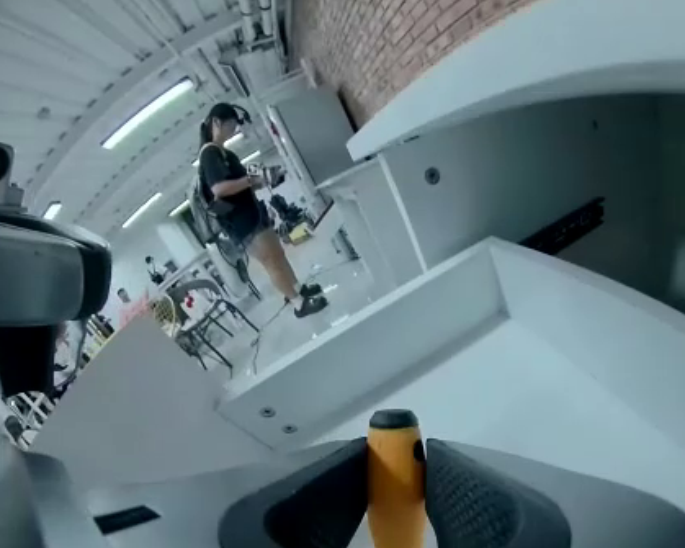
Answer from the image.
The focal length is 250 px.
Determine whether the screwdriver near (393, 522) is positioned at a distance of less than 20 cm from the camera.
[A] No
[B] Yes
B
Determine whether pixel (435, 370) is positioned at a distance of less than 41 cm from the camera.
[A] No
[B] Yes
B
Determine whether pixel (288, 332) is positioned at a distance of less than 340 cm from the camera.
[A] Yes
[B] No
A
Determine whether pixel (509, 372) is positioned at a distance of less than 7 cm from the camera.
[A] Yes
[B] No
B
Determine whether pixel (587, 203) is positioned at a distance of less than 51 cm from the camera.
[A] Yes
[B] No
A
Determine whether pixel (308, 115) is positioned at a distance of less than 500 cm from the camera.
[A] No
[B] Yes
B
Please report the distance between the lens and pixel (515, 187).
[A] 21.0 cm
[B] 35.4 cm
A
